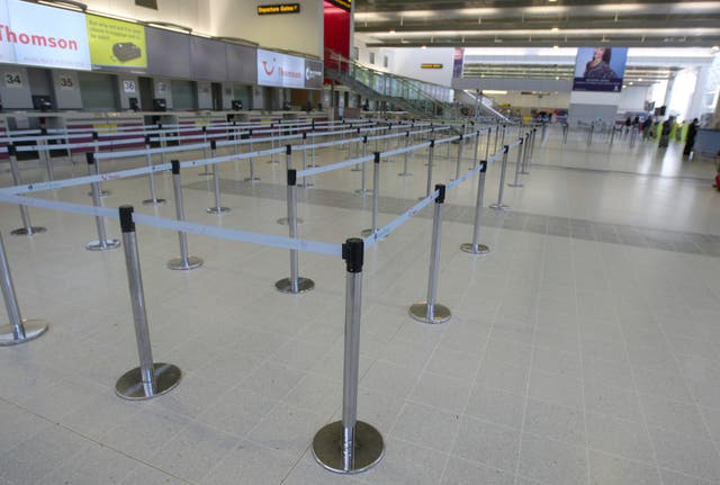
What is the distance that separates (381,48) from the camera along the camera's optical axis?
3306 cm

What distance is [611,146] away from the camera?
58.1ft

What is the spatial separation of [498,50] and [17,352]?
39595 millimetres

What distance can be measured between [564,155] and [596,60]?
574 inches

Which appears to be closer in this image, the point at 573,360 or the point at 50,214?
the point at 573,360

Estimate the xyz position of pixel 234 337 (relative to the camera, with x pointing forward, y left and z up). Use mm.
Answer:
(2822, 801, -603)

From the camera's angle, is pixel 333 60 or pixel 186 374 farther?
pixel 333 60

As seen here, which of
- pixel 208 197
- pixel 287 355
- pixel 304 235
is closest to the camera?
pixel 287 355

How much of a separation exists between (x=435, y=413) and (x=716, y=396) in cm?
156

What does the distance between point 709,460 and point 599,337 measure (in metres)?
1.09

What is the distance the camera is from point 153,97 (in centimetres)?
1209

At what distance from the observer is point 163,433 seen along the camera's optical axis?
1.99m

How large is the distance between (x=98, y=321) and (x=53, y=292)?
28.9 inches

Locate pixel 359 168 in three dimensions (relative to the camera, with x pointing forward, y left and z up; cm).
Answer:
(993, 1, 167)

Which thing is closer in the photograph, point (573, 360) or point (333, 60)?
point (573, 360)

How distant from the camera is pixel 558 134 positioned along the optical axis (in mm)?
25469

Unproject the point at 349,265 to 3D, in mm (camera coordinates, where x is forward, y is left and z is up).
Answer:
(1688, 41, -86)

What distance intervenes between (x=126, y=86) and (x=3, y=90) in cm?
305

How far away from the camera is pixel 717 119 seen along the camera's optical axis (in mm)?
14828

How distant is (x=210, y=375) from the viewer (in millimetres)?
2426

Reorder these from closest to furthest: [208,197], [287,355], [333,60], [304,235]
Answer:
[287,355]
[304,235]
[208,197]
[333,60]

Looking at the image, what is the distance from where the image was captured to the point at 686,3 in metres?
17.6

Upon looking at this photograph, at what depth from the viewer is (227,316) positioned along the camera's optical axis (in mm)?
3080
